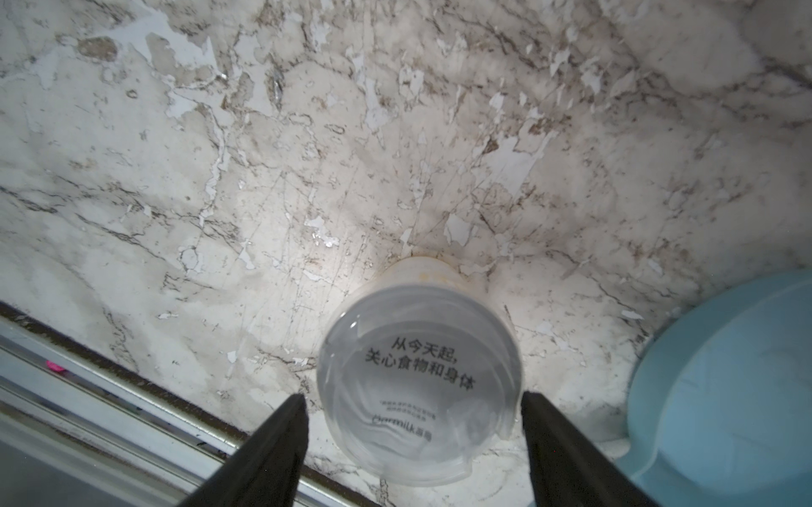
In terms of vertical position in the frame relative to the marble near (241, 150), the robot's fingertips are further down.
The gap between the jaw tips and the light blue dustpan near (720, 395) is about 186 mm.
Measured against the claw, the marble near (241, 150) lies left.
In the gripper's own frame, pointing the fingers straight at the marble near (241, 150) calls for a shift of 81 mm left and 67 mm up.
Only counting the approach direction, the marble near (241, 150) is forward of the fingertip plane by 78 mm.
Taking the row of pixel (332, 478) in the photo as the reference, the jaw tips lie above it.
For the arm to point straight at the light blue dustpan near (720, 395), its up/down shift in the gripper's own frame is 50 mm down.
